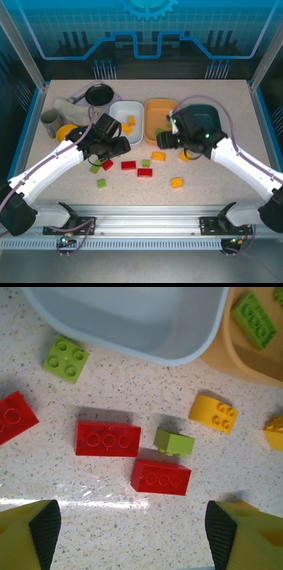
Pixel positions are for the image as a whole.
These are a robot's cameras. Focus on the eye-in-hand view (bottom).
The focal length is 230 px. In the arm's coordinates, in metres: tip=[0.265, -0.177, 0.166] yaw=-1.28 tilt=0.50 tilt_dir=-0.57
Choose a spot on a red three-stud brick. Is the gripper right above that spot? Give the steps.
Red three-stud brick: pixel (160, 477)
Spot straight below the gripper: (79, 444)
Error right in the picture ≈ 0.087 m
Error up in the picture ≈ -0.044 m
Picture right, in the arm's axes = (cos(yaw), sin(yaw)) = (cos(-1.28), sin(-1.28)) = (0.287, -0.958)
Picture up, in the arm's axes = (-sin(yaw), cos(yaw)) = (0.958, 0.287)
Move = error right × picture right + error up × picture up = 0.087 × (0.287, -0.958) + (-0.044) × (0.958, 0.287) = (-0.017, -0.096) m
Goal = tip + move = (0.265, -0.177) + (-0.017, -0.096) = (0.248, -0.273) m
Length of the move = √((-0.017)² + (-0.096)²) = 0.097 m
Lined up (within 0.02 m)? 0.097 ≥ 0.02, so no
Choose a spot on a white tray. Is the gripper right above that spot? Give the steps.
White tray: pixel (129, 322)
Spot straight below the gripper: (79, 444)
Error right in the picture ≈ 0.057 m
Error up in the picture ≈ 0.119 m
Picture right, in the arm's axes = (cos(yaw), sin(yaw)) = (cos(-1.28), sin(-1.28)) = (0.287, -0.958)
Picture up, in the arm's axes = (-sin(yaw), cos(yaw)) = (0.958, 0.287)
Move = error right × picture right + error up × picture up = 0.057 × (0.287, -0.958) + 0.119 × (0.958, 0.287) = (0.130, -0.020) m
Goal = tip + move = (0.265, -0.177) + (0.130, -0.020) = (0.395, -0.197) m
Length of the move = √(0.130² + (-0.020)²) = 0.132 m
Lined up (within 0.02 m)? 0.132 ≥ 0.02, so no
